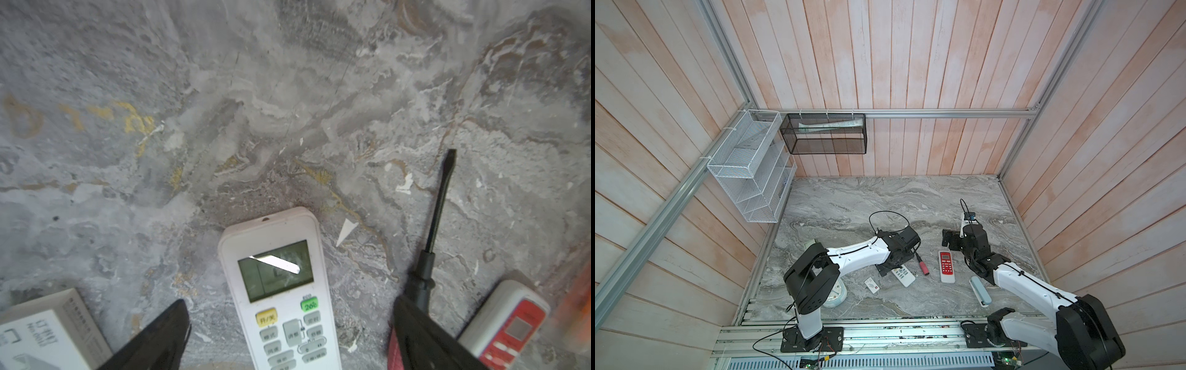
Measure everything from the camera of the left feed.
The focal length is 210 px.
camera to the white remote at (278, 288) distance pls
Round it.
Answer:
12 cm
